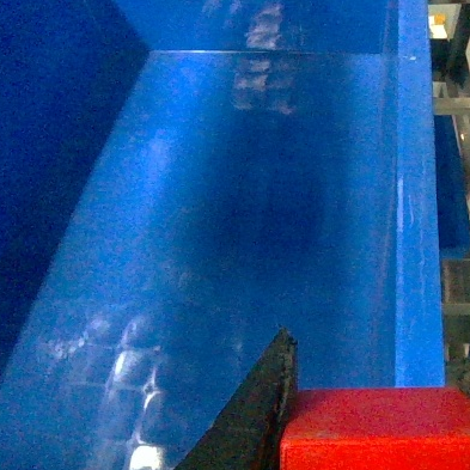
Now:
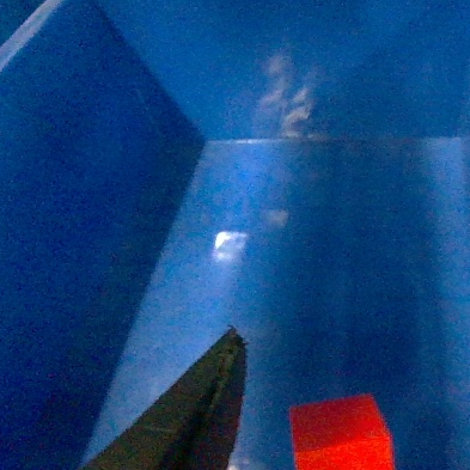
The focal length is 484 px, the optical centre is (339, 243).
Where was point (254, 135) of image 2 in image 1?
[195, 47]
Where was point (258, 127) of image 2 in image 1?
[199, 39]
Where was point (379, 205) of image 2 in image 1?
[304, 109]
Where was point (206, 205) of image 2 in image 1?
[147, 105]
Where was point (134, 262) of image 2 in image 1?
[79, 152]
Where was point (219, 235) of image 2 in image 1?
[157, 131]
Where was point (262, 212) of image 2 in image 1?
[198, 112]
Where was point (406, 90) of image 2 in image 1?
[331, 5]
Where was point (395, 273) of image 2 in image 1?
[310, 164]
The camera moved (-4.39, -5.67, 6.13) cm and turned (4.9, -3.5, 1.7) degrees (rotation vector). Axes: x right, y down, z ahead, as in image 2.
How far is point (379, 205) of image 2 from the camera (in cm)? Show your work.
Match in image 1: (304, 109)
Lens distortion: small
Without the rotation = (304, 109) rotated by (-4.9, 3.5, -1.7) degrees = (331, 154)
Parallax in y = 154 - 205 = -51 px
Pixels from centre = 154 - 243 = -89 px
Depth = (focal length * move down - pixels from centre * move ahead) / parallax = (484 * (-5.67) - (-89) * 6.13) / (-51) = (-2744.28 - (-545.57)) / (-51) = -2198.71 / (-51) = 43.1 cm
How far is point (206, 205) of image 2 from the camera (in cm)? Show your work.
Match in image 1: (147, 105)
Lens distortion: small
Without the rotation = (147, 105) rotated by (-4.9, 3.5, -1.7) degrees = (181, 156)
Parallax in y = 156 - 205 = -49 px
Pixels from centre = 156 - 243 = -87 px
Depth = (focal length * move down - pixels from centre * move ahead) / parallax = (484 * (-5.67) - (-87) * 6.13) / (-49) = (-2744.28 - (-533.31)) / (-49) = -2210.97 / (-49) = 45.1 cm
